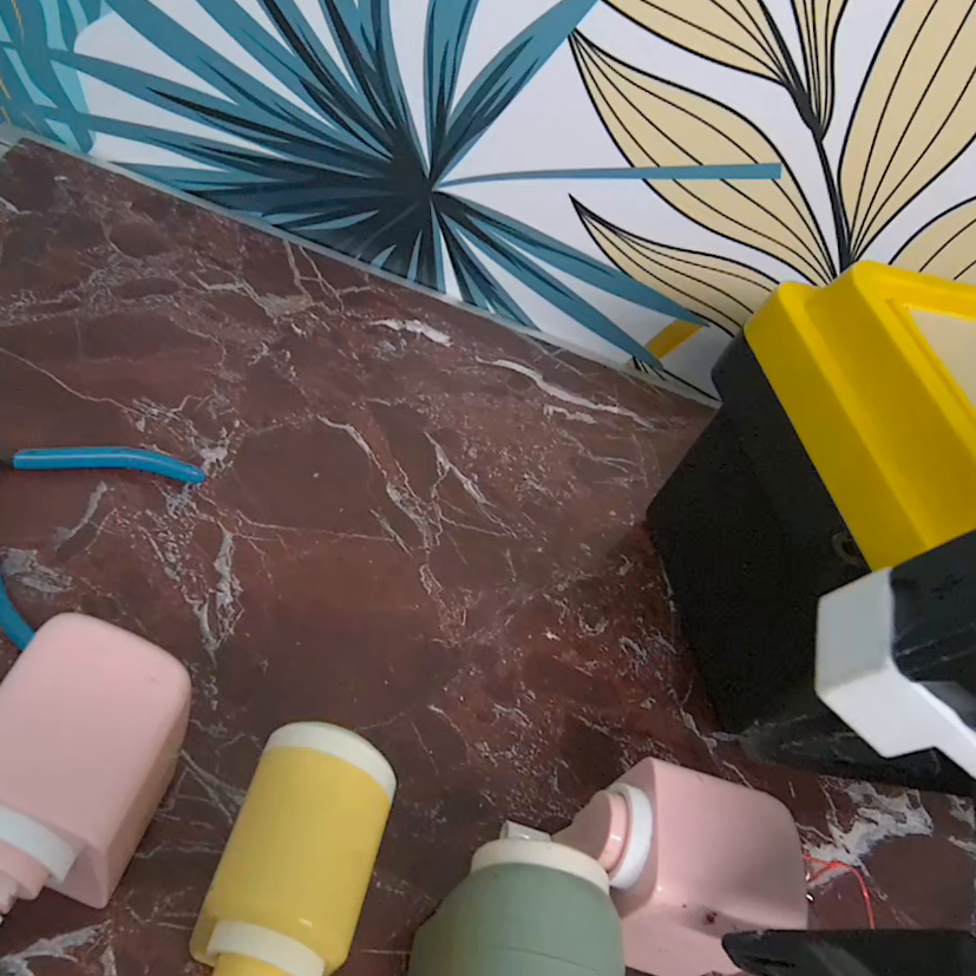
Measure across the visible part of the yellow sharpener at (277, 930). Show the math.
Real span ≈ 4.8 cm
Opposite edges: (196, 925), (352, 935)
Apparent span = √((352 − 196)² + (935 − 925)²) = 156 px
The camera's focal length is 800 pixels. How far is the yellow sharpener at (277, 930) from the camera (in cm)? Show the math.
Depth = focal length × real span ÷ apparent span = 800 × 4.8 ÷ 156 = 24.6 cm
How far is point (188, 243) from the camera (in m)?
0.51
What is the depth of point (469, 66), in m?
0.49
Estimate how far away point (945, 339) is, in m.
0.35
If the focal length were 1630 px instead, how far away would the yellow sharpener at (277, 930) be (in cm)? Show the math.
Depth = focal length × real span ÷ apparent span = 1630 × 4.8 ÷ 156 = 50.2 cm
